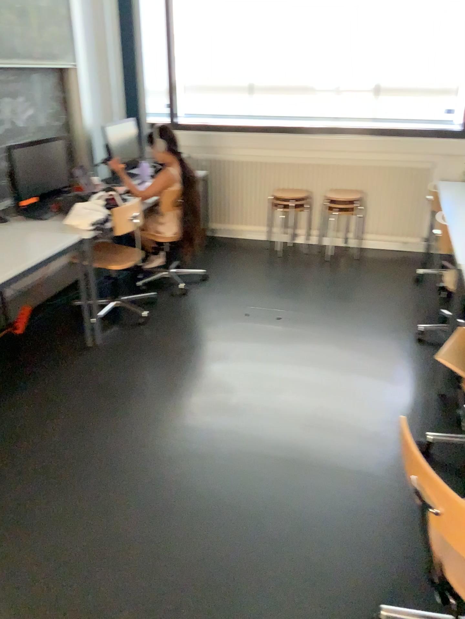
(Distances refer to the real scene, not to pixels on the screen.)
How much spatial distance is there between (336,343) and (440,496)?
2.10 meters

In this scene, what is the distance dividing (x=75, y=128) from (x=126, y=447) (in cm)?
273

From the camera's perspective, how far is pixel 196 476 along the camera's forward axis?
7.25ft

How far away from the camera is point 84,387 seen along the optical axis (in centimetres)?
284

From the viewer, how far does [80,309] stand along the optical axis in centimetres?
357

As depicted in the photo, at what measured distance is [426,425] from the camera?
8.14 ft

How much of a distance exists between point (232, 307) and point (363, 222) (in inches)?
68.1

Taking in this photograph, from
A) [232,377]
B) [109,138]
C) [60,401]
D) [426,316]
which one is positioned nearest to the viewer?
[60,401]

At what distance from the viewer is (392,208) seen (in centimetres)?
476

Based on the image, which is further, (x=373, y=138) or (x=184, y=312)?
(x=373, y=138)

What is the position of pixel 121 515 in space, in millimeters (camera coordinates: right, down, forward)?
(-430, 828, 2006)

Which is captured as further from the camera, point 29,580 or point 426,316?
point 426,316

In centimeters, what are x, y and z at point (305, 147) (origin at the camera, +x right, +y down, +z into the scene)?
(70, -148, 489)

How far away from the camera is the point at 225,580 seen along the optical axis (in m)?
1.75

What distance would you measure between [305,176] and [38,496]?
12.5ft

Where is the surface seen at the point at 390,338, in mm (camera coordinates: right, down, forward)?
(1033, 234, 3357)

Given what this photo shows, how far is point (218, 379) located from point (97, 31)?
2976mm

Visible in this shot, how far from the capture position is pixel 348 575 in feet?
5.80

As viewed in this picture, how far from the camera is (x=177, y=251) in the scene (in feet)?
13.2

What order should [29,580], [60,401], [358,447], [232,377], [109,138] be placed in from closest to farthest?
[29,580], [358,447], [60,401], [232,377], [109,138]

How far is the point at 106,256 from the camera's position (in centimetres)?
338

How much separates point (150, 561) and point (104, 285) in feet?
6.97

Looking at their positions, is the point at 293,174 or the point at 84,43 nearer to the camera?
the point at 84,43
